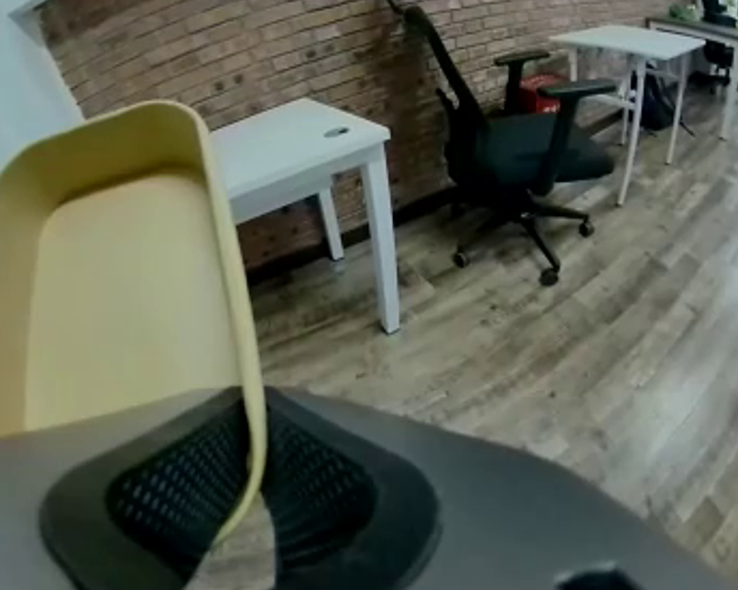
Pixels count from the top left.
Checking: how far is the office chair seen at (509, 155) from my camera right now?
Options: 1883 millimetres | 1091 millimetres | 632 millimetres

1091 millimetres

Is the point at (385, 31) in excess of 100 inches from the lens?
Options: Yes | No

No

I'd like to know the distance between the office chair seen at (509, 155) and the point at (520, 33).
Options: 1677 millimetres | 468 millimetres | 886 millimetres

886 millimetres

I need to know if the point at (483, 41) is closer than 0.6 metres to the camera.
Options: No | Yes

No

